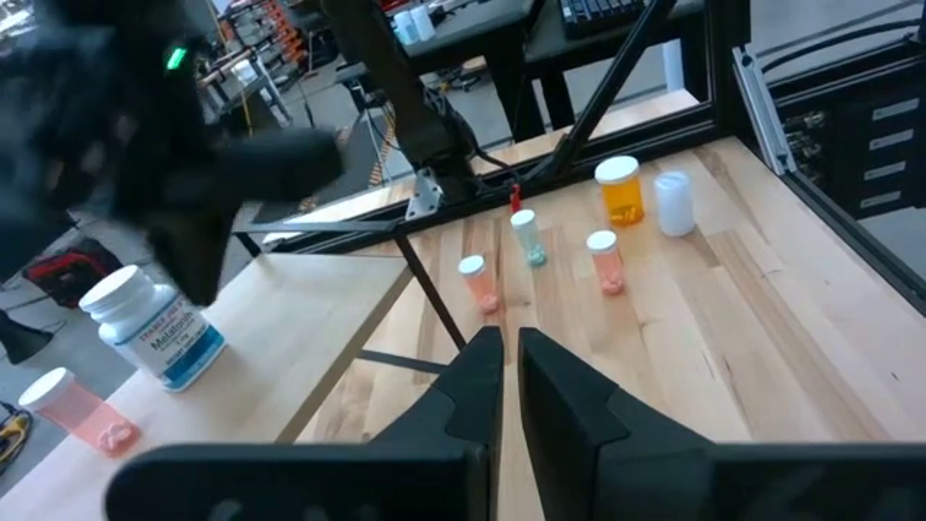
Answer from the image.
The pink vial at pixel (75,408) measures 0.026 m across.
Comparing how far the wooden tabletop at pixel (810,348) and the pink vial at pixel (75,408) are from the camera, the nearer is the pink vial.
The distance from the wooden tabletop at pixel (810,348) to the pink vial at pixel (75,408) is 0.489 m.
